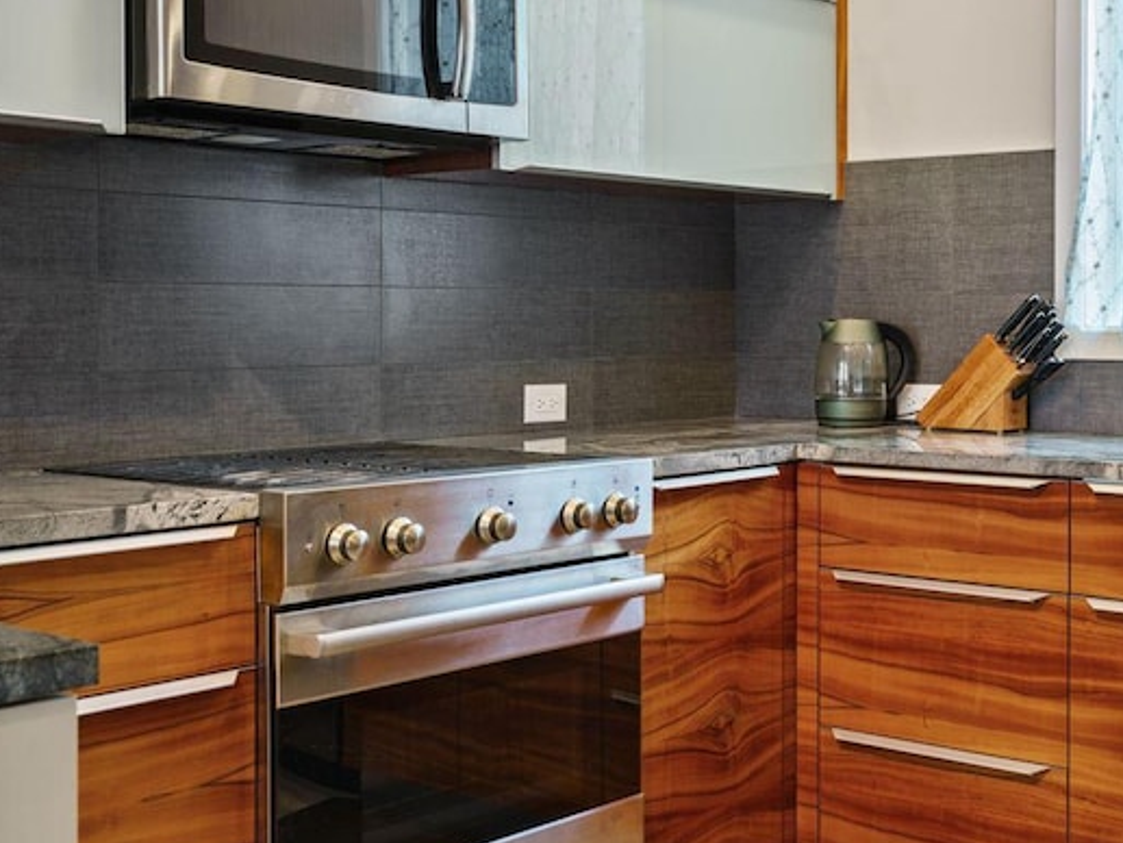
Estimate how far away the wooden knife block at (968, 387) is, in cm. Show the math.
Edge pixels: (917, 415), (1026, 414)
Actual size: about 22.3 cm
Apparent size = sqrt((1026 - 917)^2 + (415 - 414)^2) = 109 px
Focal length: about 1690 px
Depth = focal length * actual size / apparent size = 1690 * 22.3 / 109 = 345.8 cm
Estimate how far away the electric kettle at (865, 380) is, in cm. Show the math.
Edge pixels: (865, 318), (865, 428)
Actual size: about 23.2 cm
Apparent size = 428 - 318 = 110 px
Depth = focal length * actual size / apparent size = 1690 * 23.2 / 110 = 356.4 cm
